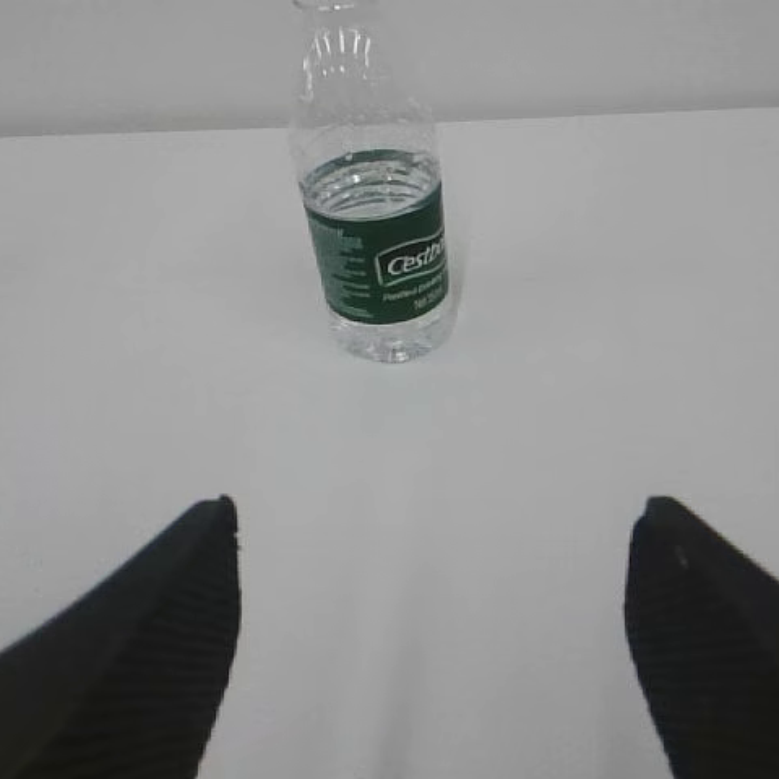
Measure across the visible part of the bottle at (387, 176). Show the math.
True size ≈ 5.6 cm
Edges: (301, 187), (438, 170)
Size in the image = sqrt((438 - 301)^2 + (187 - 170)^2) = 138 px
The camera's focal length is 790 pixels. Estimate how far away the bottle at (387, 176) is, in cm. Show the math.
Depth = focal length * true size / size in the image = 790 * 5.6 / 138 = 32.1 cm
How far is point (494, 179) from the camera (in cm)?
49.4
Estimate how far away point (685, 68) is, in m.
0.542
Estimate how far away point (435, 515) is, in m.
0.308
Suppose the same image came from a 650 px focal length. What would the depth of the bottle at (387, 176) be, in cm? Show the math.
Depth = focal length * true size / size in the image = 650 * 5.6 / 138 = 26.4 cm
